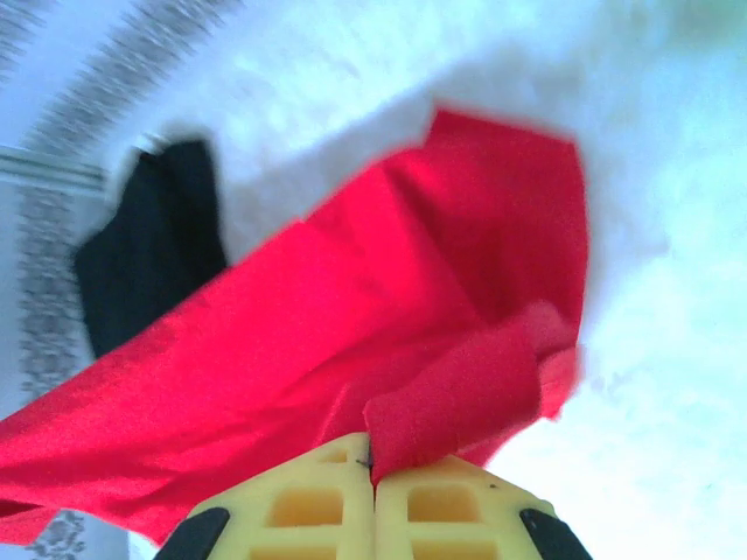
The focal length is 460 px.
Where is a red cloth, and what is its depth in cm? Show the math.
Pixel: (409, 315)
Endpoints: (125, 527), (584, 200)
Span in pixels = √((584 - 125)² + (527 - 200)²) = 564 px
Actual span ≈ 32.2 cm
Distance = focal length · actual span / span in pixels = 460 · 32.2 / 564 = 26.3 cm
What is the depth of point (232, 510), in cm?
6.4
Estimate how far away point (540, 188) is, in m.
0.275
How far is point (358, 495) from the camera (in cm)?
6.8
